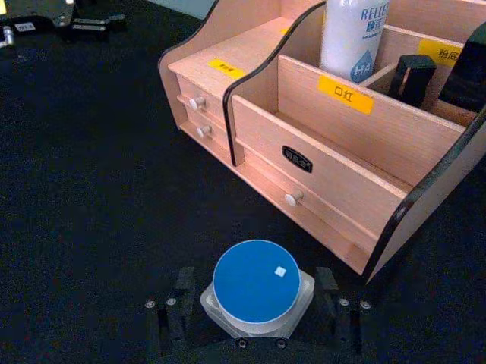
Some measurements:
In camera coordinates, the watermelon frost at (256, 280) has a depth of 0.178 meters.
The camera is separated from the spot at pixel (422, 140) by 0.202 meters.
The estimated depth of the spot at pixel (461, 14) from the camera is 0.240 meters.
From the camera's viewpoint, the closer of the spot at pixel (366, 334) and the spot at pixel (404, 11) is the spot at pixel (366, 334).
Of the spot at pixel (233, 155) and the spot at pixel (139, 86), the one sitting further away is the spot at pixel (139, 86).
